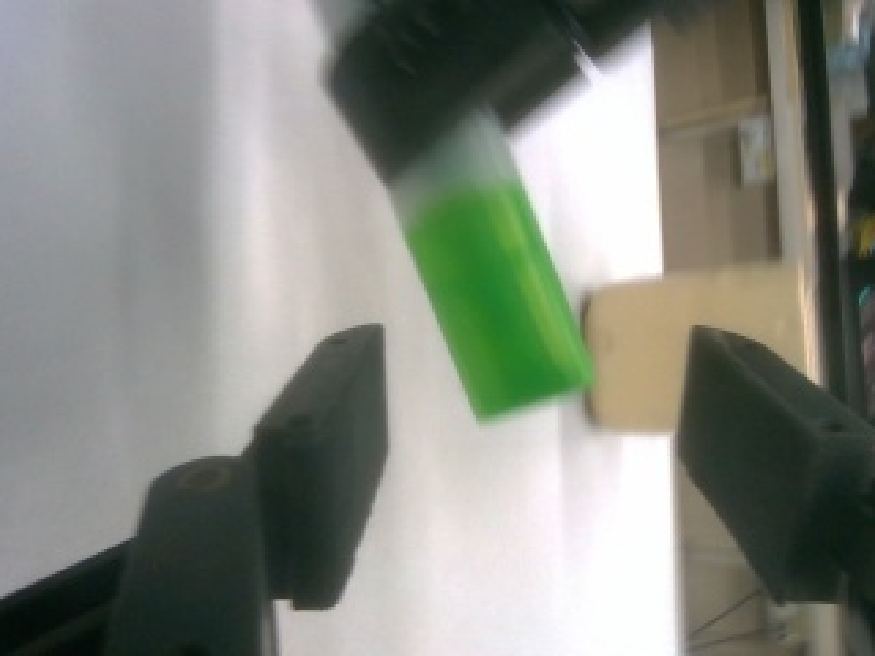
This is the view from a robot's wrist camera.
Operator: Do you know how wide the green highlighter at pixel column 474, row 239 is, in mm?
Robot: 23 mm
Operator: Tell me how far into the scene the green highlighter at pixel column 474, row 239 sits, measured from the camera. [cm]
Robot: 10 cm
